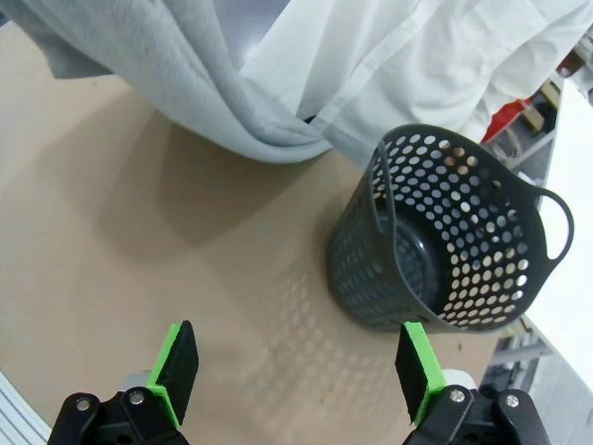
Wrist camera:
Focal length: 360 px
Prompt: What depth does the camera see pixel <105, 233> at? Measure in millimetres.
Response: ~437 millimetres.

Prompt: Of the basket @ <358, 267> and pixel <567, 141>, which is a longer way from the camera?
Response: Pixel <567, 141>.

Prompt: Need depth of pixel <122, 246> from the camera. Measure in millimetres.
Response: ~437 millimetres.

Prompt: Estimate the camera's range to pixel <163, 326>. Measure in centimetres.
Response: ~41.6 centimetres.

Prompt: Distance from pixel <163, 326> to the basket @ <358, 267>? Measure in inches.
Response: ~9.8 inches.

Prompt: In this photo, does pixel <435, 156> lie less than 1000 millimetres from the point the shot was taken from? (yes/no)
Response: Yes.

